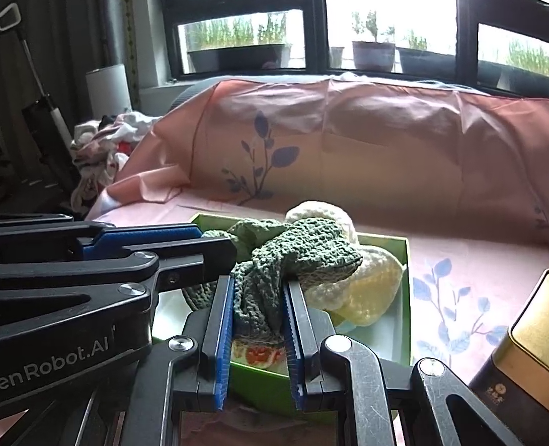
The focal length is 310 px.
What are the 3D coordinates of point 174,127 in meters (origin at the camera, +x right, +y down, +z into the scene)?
(-0.208, -0.199, 0.605)

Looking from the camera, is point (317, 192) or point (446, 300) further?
point (317, 192)

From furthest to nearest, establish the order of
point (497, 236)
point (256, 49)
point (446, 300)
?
point (256, 49)
point (497, 236)
point (446, 300)

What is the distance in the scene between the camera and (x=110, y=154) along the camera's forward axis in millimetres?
615

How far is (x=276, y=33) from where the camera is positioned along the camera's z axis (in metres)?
1.092

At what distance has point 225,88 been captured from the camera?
593mm

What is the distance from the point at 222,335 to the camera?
0.282 ft

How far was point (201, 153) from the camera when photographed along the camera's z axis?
0.619 metres

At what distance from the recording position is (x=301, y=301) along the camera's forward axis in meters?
0.101

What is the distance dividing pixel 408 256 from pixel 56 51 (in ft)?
5.687

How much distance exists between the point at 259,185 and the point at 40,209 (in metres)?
1.550

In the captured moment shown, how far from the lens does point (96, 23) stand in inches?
37.47

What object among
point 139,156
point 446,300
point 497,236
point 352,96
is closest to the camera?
point 446,300

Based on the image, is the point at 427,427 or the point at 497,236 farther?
the point at 497,236

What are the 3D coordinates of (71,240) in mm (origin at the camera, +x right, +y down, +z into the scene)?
(-84, 8, 109)

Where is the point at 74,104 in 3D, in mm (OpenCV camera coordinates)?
(-1009, -587, 1249)

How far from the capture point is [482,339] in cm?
27.5

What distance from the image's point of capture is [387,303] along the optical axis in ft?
0.813

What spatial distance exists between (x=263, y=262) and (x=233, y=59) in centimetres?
130.8

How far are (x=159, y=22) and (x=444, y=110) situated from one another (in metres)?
1.228

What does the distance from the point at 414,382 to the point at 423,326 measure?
0.932ft

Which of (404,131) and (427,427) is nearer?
(427,427)

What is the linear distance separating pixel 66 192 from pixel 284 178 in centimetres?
114.5
